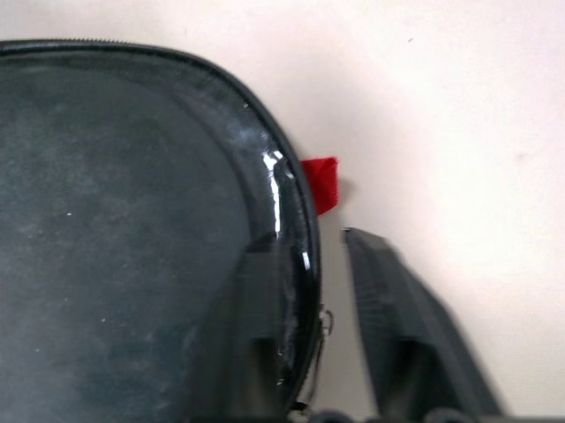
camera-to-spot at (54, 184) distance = 4.3 inches
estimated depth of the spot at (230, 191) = 4.3 inches
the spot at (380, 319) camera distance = 2.8 inches
